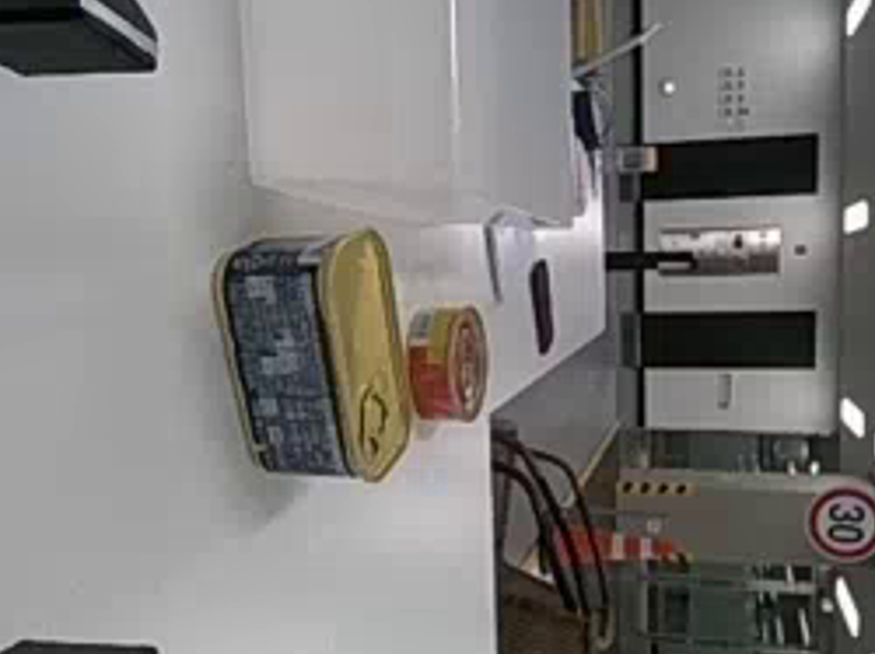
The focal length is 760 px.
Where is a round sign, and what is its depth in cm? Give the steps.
Location: (848, 515)
Edge pixels: (848, 491), (848, 561)
Size in pixels = 561 - 491 = 70 px
Real size ≈ 43.6 cm
Distance from the camera = focal length · real size / size in pixels = 760 · 43.6 / 70 = 473.4 cm
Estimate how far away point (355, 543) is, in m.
0.512
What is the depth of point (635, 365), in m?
11.395
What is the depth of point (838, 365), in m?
10.728
